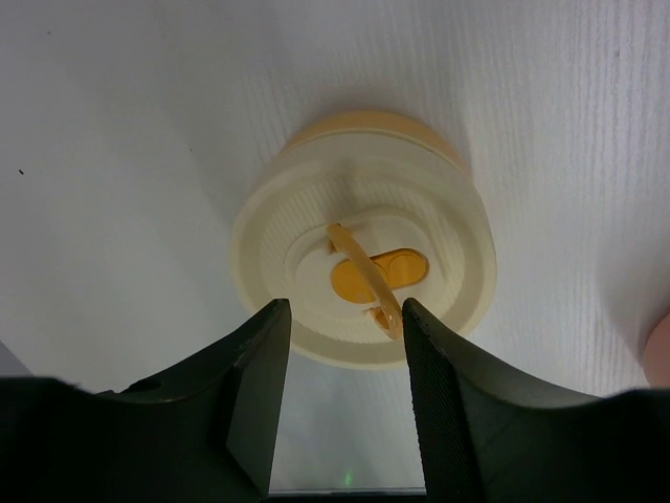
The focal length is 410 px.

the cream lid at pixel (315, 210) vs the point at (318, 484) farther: the point at (318, 484)
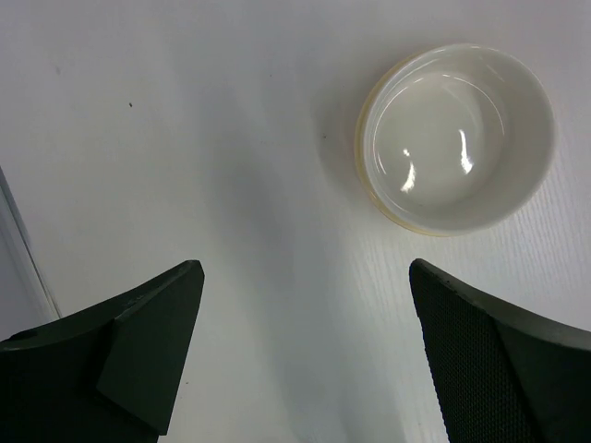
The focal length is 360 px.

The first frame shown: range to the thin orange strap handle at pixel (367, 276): 15.7 centimeters
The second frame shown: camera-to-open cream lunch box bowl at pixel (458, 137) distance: 24.8 centimeters
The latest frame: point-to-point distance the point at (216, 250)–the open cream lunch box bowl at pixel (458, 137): 20.0 centimeters
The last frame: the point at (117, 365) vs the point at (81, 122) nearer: the point at (117, 365)
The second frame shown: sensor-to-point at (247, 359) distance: 31.0 centimeters
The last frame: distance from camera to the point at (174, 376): 12.0 centimeters
